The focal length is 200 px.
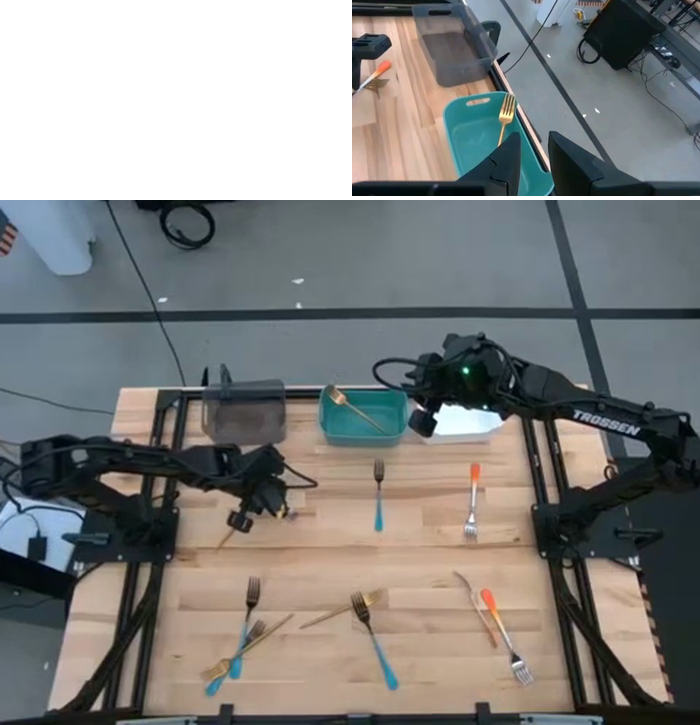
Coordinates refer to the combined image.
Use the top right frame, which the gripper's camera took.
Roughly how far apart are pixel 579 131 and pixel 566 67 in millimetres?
711

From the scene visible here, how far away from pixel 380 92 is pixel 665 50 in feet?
9.107

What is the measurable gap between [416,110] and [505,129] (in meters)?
0.186

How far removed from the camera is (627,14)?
2.001 meters

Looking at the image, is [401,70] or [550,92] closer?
[401,70]

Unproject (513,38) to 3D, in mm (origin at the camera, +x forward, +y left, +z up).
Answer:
(2021, 133, 594)

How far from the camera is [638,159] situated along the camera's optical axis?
1.646 metres

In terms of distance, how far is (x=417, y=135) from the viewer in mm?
366

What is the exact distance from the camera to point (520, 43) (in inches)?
79.14

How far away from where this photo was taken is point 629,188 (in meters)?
0.045

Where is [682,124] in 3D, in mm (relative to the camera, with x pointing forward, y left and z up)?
(2149, -1636, -282)

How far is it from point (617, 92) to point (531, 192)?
1.944m

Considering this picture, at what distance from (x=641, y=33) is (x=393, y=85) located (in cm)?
217.6

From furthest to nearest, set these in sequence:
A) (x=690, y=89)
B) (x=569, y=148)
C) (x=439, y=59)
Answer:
(x=690, y=89)
(x=439, y=59)
(x=569, y=148)

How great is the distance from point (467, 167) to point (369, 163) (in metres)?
0.159

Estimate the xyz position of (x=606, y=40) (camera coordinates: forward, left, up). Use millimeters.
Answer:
(2216, -860, 620)

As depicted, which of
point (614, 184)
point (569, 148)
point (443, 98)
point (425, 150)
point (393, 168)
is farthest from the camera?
point (443, 98)

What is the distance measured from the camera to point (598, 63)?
2254 mm

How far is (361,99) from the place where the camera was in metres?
0.367

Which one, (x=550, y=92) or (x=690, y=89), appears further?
(x=690, y=89)

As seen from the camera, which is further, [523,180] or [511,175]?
[523,180]

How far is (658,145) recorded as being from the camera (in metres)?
1.834

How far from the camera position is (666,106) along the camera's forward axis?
224.3cm
